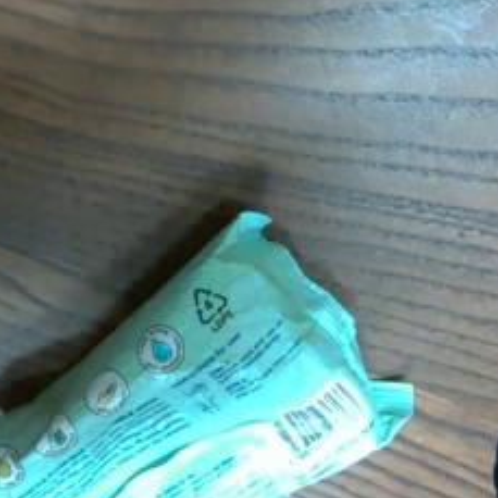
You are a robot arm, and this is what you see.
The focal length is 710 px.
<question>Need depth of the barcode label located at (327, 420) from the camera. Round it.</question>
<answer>0.20 m</answer>
